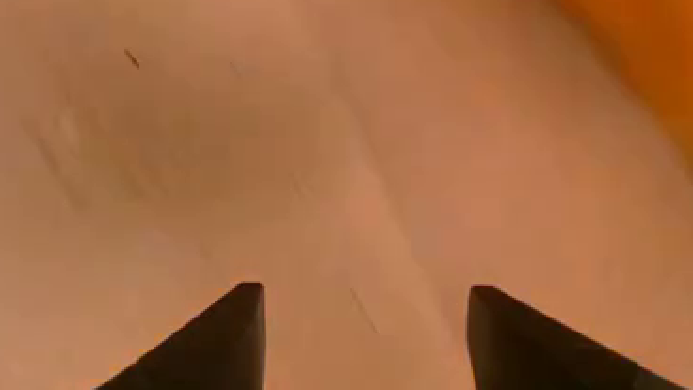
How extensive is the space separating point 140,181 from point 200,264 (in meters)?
0.02

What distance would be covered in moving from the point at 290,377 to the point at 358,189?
53 millimetres

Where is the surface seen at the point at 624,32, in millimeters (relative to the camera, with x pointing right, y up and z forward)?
(71, 41, 160)

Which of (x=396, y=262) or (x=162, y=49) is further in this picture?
(x=396, y=262)

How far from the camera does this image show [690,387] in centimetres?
20.9

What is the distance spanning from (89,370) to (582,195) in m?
0.14

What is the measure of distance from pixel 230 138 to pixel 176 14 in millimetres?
28

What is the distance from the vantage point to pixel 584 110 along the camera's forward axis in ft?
0.54

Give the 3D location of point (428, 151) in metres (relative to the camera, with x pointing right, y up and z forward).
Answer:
(0.020, 0.011, 0.152)

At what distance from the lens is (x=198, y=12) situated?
124 mm

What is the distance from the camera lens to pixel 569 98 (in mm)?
161

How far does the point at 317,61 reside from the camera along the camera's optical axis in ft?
0.44

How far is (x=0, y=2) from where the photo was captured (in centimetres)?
11.1

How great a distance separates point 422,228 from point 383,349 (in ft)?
0.12

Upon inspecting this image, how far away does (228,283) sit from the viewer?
144 mm

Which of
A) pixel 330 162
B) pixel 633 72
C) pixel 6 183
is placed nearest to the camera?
pixel 6 183

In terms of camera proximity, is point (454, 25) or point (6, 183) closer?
point (6, 183)

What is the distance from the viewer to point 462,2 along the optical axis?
143 millimetres

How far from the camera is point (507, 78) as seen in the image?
0.503ft

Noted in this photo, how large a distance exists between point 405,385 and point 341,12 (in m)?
0.10

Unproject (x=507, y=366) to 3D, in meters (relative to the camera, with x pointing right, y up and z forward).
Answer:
(0.024, -0.026, 0.093)

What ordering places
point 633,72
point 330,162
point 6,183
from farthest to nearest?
point 633,72
point 330,162
point 6,183
